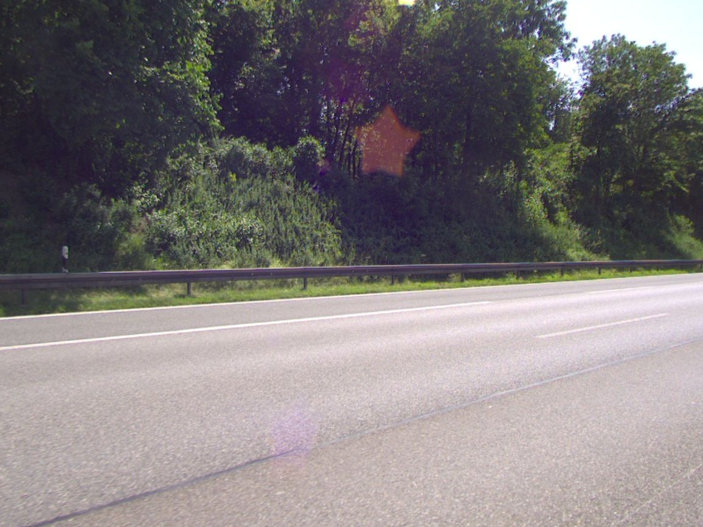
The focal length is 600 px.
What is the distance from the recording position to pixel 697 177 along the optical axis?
66.7 m

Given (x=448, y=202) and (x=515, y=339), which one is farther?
(x=448, y=202)

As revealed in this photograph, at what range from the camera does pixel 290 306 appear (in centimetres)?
1426

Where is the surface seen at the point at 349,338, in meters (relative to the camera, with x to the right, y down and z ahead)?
(-0.05, 1.13, 9.50)

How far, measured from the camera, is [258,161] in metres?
25.8

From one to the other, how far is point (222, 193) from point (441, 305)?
434 inches

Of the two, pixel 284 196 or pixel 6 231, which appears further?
pixel 284 196

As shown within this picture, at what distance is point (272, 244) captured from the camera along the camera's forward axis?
22.4 meters

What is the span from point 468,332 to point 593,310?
17.6ft

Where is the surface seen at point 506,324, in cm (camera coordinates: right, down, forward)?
(288, 109, 1168)

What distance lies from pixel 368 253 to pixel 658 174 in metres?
44.8

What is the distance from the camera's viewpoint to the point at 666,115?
50.0 metres

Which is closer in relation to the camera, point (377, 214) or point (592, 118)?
point (377, 214)

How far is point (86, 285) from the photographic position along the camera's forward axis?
13022 mm

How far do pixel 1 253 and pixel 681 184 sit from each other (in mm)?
72134

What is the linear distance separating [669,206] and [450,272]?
39.2 metres

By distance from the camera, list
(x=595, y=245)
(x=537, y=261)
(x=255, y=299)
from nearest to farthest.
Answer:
(x=255, y=299) < (x=537, y=261) < (x=595, y=245)

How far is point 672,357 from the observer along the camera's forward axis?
8.58 m

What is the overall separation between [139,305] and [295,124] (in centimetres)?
2819

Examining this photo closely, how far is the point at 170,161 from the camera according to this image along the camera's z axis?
2289cm

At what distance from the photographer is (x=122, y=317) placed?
11.6m

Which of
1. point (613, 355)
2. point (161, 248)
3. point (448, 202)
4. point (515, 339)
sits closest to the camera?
point (613, 355)

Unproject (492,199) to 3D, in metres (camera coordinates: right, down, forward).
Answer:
(8.36, -3.72, 36.99)
